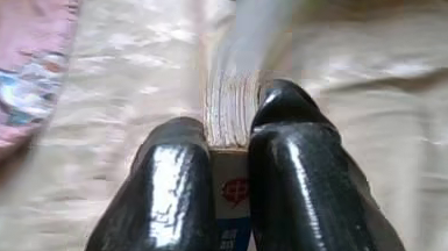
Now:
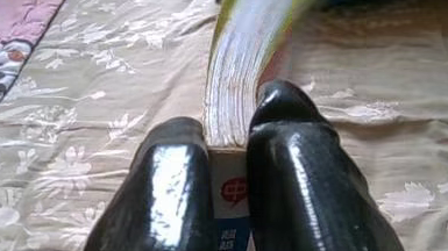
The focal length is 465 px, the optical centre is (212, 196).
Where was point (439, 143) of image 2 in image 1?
out of view
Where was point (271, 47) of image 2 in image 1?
moved
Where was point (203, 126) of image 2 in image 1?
on the gripper
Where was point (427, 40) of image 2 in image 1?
[433, 6]
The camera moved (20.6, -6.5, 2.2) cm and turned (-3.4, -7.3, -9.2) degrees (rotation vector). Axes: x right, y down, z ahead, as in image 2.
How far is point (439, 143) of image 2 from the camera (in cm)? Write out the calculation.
Same point in image 1: out of view, so can't triangulate
Depth ≈ 57.4 cm
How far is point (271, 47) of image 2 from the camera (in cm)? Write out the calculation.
Same point in image 1: it moved, so can't triangulate
Depth ≈ 9.2 cm
